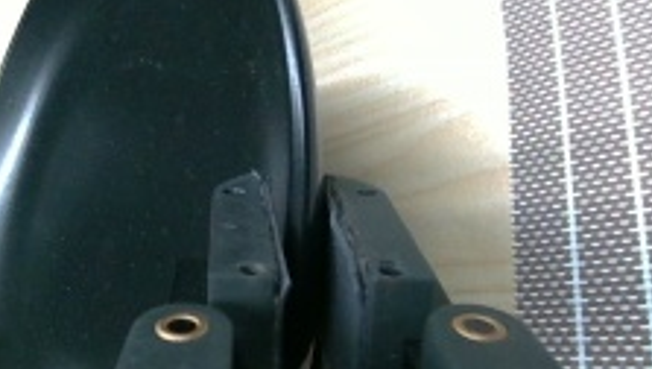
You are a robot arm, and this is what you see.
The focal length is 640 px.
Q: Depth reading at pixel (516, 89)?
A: roughly 16.2 cm
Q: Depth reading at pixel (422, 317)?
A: roughly 7.7 cm
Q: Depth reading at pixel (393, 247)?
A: roughly 8.3 cm
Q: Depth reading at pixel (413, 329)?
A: roughly 7.7 cm
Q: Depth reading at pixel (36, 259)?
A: roughly 22.1 cm
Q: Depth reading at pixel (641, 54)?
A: roughly 14.6 cm
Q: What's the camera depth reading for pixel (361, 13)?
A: roughly 20.8 cm
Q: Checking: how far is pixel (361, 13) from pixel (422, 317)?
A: roughly 14.9 cm
